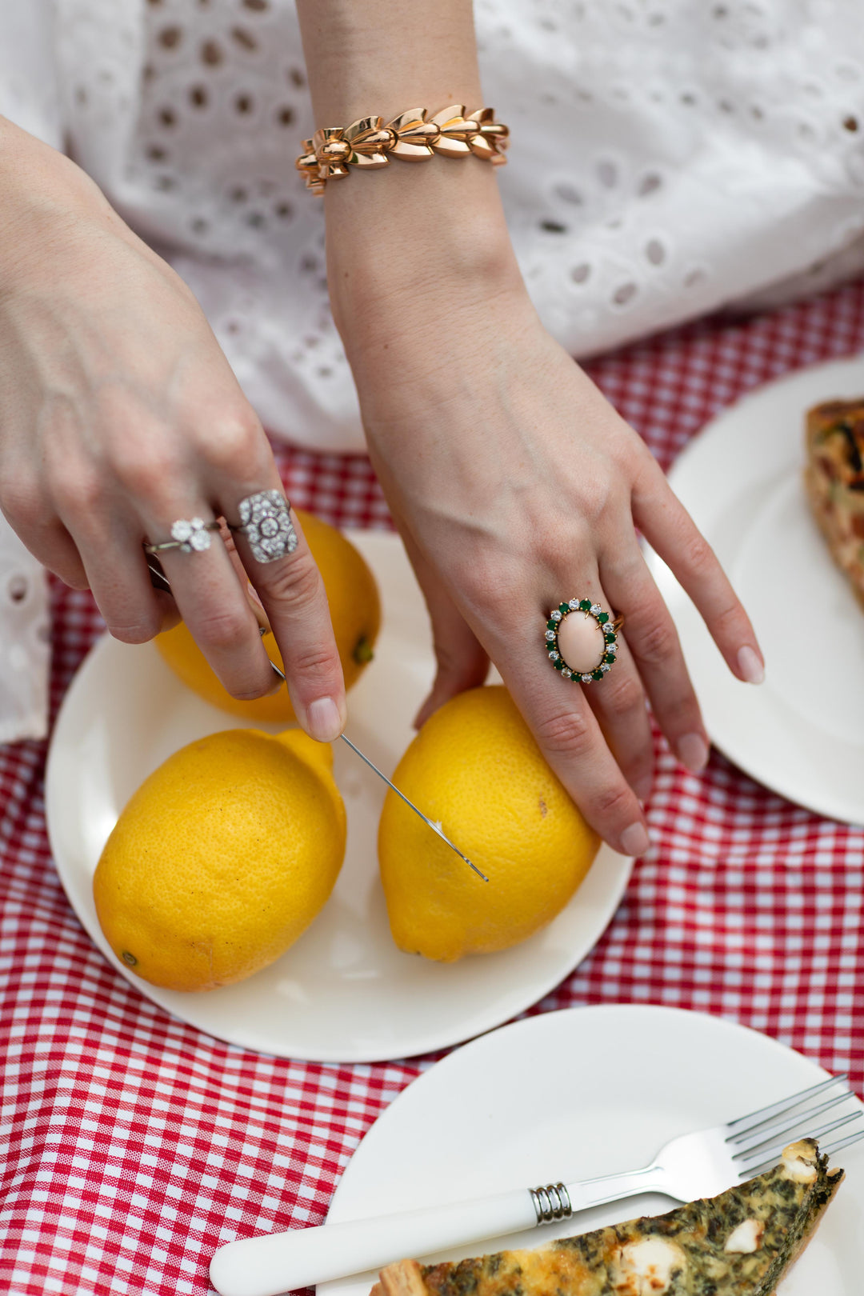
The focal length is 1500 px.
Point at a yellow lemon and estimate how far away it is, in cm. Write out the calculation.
Location: (485, 826)
Endpoints: (466, 953), (493, 686)
Span in pixels = sqrt((493 - 466)^2 + (953 - 686)^2) = 268 px
Physical span: about 7.6 cm
Distance from the camera = focal length * physical span / span in pixels = 1500 * 7.6 / 268 = 42.5 cm
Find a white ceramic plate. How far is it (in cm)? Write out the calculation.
Location: (353, 927)
Endpoints: (78, 673), (514, 1015)
Span in pixels = sqrt((514 - 78)^2 + (1015 - 673)^2) = 554 px
Physical span: about 17.5 cm
Distance from the camera = focal length * physical span / span in pixels = 1500 * 17.5 / 554 = 47.4 cm
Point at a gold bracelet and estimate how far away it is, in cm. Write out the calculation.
Location: (402, 143)
Endpoints: (298, 158), (506, 127)
Span in pixels = sqrt((506 - 298)^2 + (158 - 127)^2) = 210 px
Physical span: about 6.1 cm
Distance from the camera = focal length * physical span / span in pixels = 1500 * 6.1 / 210 = 43.6 cm
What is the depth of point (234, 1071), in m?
0.452
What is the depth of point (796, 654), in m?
0.528
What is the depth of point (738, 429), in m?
0.573
